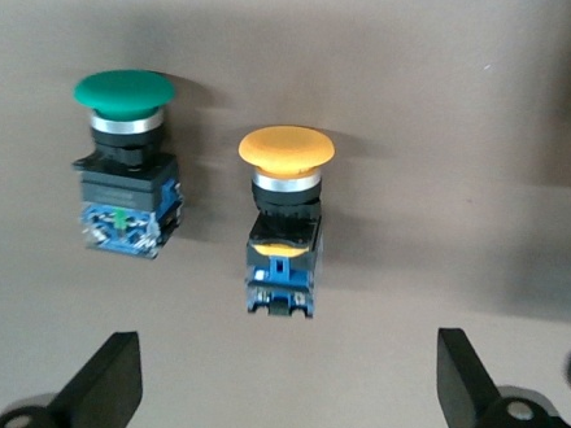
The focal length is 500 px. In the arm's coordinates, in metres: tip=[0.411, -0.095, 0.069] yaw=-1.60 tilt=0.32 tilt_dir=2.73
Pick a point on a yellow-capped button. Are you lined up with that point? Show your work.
Yellow-capped button: pixel (286, 152)
Spot straight below the gripper: (312, 256)
Offset right in the image ~ -0.010 m
Offset up in the image ~ 0.044 m
Image right, in the arm's axes = (cos(yaw), sin(yaw)) = (cos(-1.60), sin(-1.60)) = (-0.029, -1.000)
Image up, in the arm's axes = (-sin(yaw), cos(yaw)) = (1.000, -0.029)
Move = offset right * image right + offset up * image up = -0.010 * (-0.029, -1.000) + 0.044 * (1.000, -0.029) = (0.044, 0.009) m
New position = tip + move = (0.411, -0.095) + (0.044, 0.009) = (0.455, -0.086) m
Length of the move = sqrt(0.044**2 + 0.009**2) = 0.045 m
Lined up (within 0.02 m)? 0.045 >= 0.02, so no
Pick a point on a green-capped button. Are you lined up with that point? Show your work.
Green-capped button: pixel (118, 94)
Spot straight below the gripper: (312, 256)
Offset right in the image ~ -0.077 m
Offset up in the image ~ 0.067 m
Image right, in the arm's axes = (cos(yaw), sin(yaw)) = (cos(-1.60), sin(-1.60)) = (-0.029, -1.000)
Image up, in the arm's axes = (-sin(yaw), cos(yaw)) = (1.000, -0.029)
Move = offset right * image right + offset up * image up = -0.077 * (-0.029, -1.000) + 0.067 * (1.000, -0.029) = (0.069, 0.075) m
New position = tip + move = (0.411, -0.095) + (0.069, 0.075) = (0.480, -0.020) m
Length of the move = sqrt(0.069**2 + 0.075**2) = 0.102 m
Lined up (within 0.02 m)? 0.102 >= 0.02, so no
